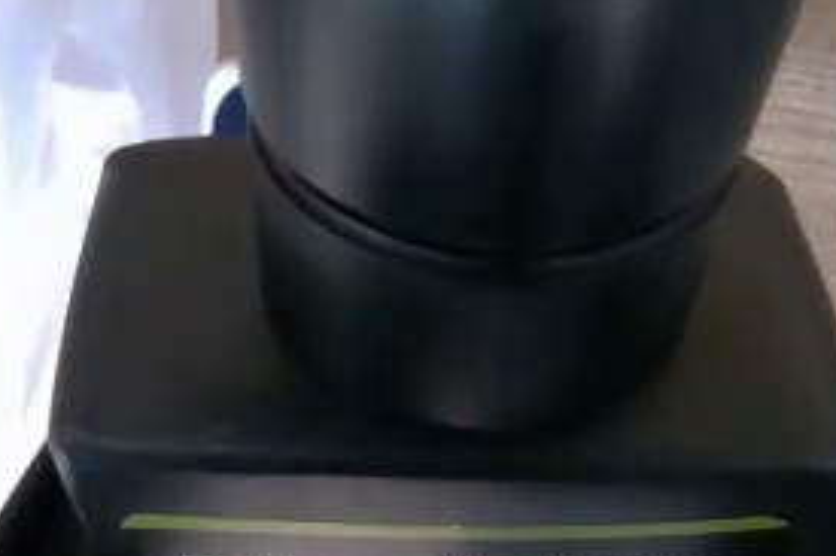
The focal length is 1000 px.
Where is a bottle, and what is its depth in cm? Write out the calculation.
Location: (460, 439)
Endpoints: (63, 364), (834, 316)
Size in the image = √((834 − 63)² + (364 − 316)²) = 772 px
True size ≈ 6.6 cm
Distance = focal length × true size / size in the image = 1000 × 6.6 / 772 = 8.5 cm
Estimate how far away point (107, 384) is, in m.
0.080
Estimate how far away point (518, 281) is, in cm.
6.7
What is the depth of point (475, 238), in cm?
6.5
